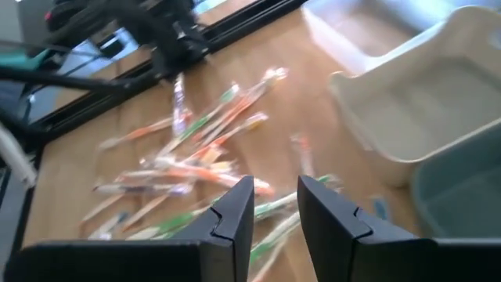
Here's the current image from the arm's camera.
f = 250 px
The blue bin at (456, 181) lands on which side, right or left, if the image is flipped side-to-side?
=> Left.
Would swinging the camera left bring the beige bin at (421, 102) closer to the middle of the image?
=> No.
